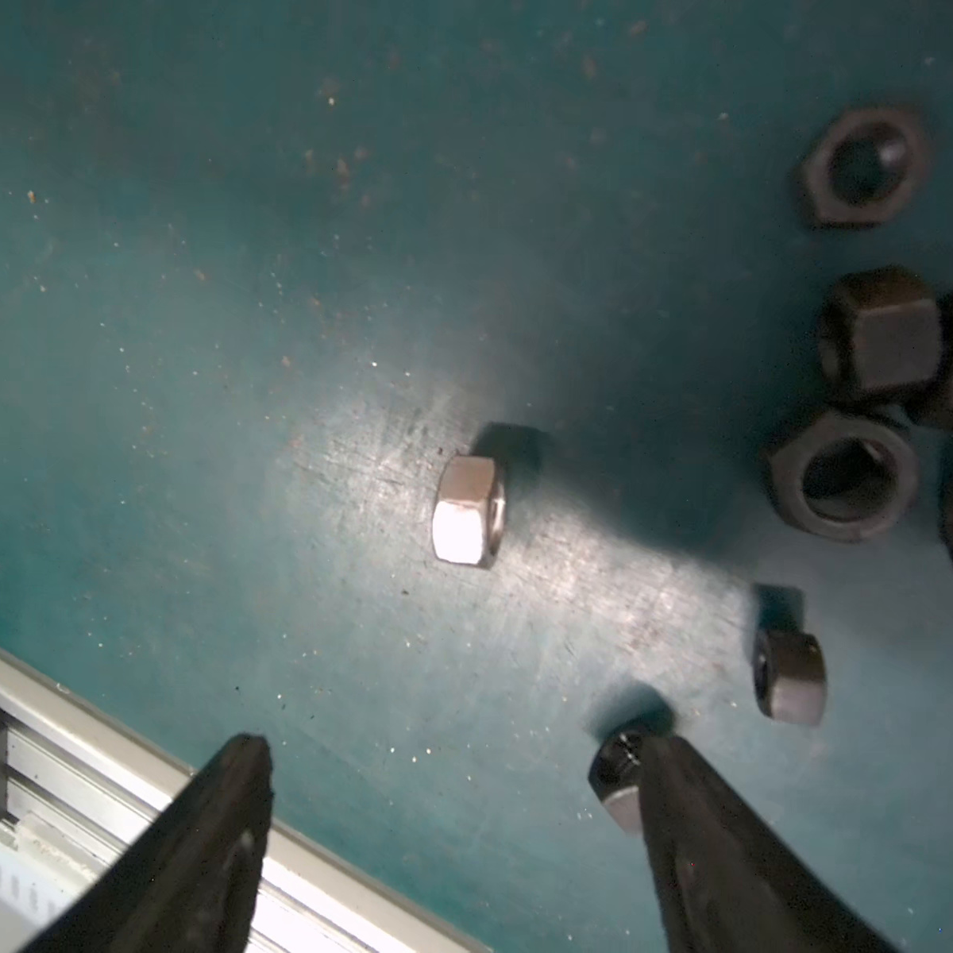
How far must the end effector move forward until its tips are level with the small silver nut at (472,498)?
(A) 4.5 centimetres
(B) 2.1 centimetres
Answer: A
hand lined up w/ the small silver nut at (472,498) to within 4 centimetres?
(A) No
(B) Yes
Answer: B
